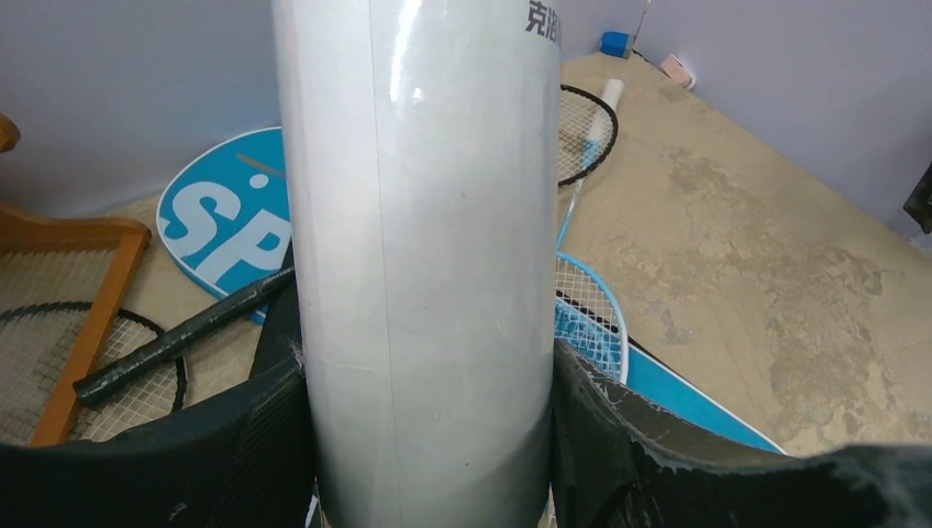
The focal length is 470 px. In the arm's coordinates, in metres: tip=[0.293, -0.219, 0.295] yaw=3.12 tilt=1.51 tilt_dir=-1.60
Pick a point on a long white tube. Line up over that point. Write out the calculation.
Long white tube: pixel (419, 83)
Where the gripper would land: (448, 348)
Error right in the picture ~ -0.005 m
Error up in the picture ~ 0.001 m
Picture right, in the arm's axes = (cos(yaw), sin(yaw)) = (cos(3.12), sin(3.12)) = (-1.000, 0.022)
Picture up, in the arm's axes = (-sin(yaw), cos(yaw)) = (-0.022, -1.000)
Move = error right * picture right + error up * picture up = -0.005 * (-1.000, 0.022) + 0.001 * (-0.022, -1.000) = (0.005, -0.001) m
Target = tip + move = (0.293, -0.219) + (0.005, -0.001) = (0.298, -0.220) m
Distance to move = sqrt(0.005**2 + (-0.001)**2) = 0.005 m
Lined up before moving (within 0.02 m)? 0.005 < 0.02, so yes
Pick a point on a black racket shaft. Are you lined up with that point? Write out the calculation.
Black racket shaft: pixel (166, 347)
Where the gripper would land: (448, 348)
Error right in the picture ~ -0.246 m
Error up in the picture ~ 0.129 m
Picture right, in the arm's axes = (cos(yaw), sin(yaw)) = (cos(3.12), sin(3.12)) = (-1.000, 0.022)
Picture up, in the arm's axes = (-sin(yaw), cos(yaw)) = (-0.022, -1.000)
Move = error right * picture right + error up * picture up = -0.246 * (-1.000, 0.022) + 0.129 * (-0.022, -1.000) = (0.243, -0.134) m
Target = tip + move = (0.293, -0.219) + (0.243, -0.134) = (0.536, -0.353) m
Distance to move = sqrt(0.243**2 + (-0.134)**2) = 0.277 m
Lined up (within 0.02 m)? 0.277 >= 0.02, so no
